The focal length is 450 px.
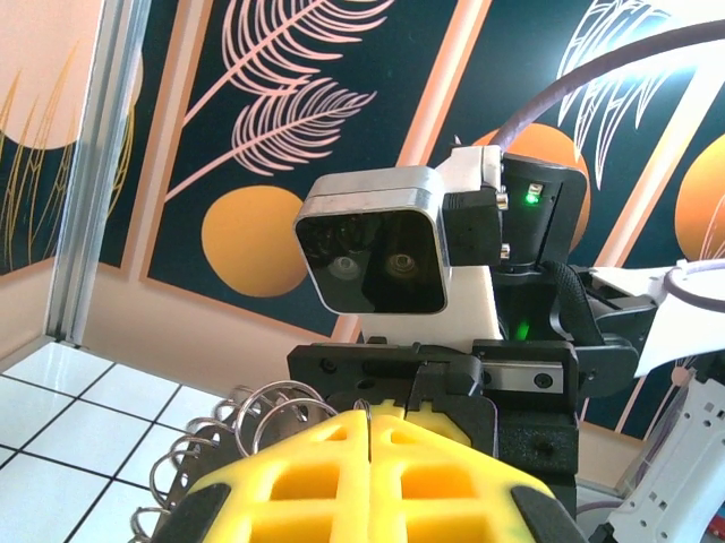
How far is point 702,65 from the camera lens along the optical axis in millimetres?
619

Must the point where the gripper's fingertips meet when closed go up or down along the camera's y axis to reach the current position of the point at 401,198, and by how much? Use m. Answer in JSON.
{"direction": "up", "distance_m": 0.055}

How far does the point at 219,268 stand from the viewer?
2.309 feet

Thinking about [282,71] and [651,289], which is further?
[282,71]

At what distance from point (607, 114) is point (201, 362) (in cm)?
73.6

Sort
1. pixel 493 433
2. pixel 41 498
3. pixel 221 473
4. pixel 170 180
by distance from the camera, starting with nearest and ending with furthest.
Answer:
1. pixel 221 473
2. pixel 493 433
3. pixel 41 498
4. pixel 170 180

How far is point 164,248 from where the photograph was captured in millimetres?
693

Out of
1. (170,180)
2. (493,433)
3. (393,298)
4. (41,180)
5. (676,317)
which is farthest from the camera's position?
(170,180)

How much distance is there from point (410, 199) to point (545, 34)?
0.618 meters

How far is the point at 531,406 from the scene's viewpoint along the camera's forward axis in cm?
15.7

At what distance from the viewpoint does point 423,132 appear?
645 millimetres

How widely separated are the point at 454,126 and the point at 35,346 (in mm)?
679

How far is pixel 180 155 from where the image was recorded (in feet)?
2.139

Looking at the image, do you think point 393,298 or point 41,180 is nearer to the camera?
point 393,298

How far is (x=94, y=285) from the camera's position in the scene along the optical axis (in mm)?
708

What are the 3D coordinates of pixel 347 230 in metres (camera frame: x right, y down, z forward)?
(-0.004, -0.013, 0.133)

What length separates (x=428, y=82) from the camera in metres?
0.624

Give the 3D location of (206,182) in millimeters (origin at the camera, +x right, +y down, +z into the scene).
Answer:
(-228, -136, 665)

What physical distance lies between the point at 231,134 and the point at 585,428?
768mm

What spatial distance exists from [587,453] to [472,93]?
654 millimetres

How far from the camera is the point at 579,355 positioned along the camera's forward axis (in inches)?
8.84

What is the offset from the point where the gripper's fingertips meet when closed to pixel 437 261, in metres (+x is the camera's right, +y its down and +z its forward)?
(0.022, -0.038, 0.039)

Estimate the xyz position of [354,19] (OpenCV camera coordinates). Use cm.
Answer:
(-0.8, -34.3, 60.0)

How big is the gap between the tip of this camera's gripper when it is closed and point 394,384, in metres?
0.061

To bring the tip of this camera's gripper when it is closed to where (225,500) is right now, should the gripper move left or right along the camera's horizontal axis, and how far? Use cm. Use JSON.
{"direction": "left", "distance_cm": 2.0}

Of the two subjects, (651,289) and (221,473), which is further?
(651,289)

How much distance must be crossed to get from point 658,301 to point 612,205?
471 millimetres
